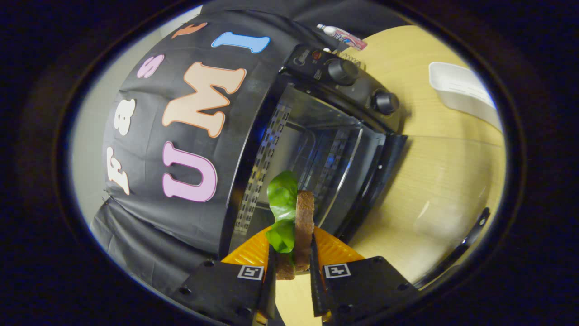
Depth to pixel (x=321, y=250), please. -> Its depth is about 86 mm.
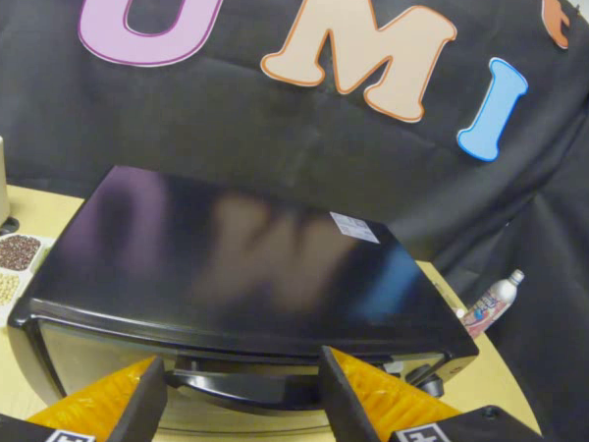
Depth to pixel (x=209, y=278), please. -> Its depth is about 189 mm.
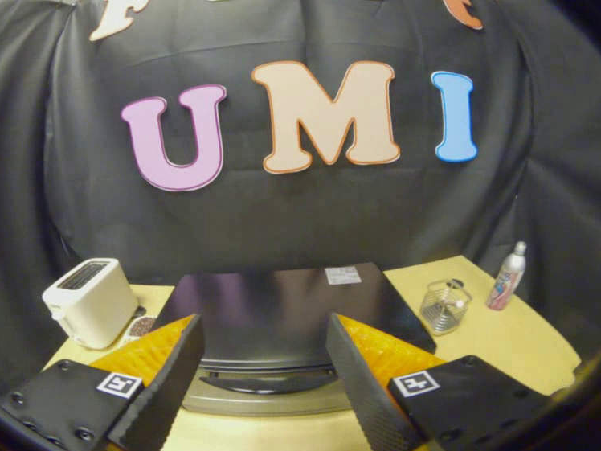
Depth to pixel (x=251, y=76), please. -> Its depth is about 545 mm.
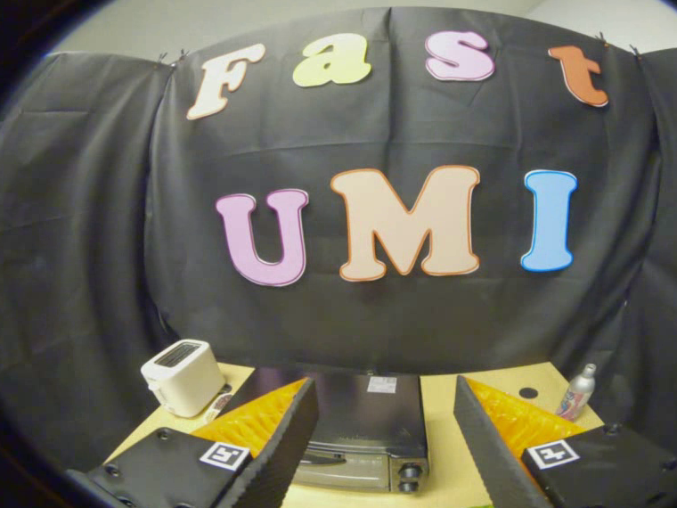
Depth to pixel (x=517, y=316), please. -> Its depth is about 692 mm.
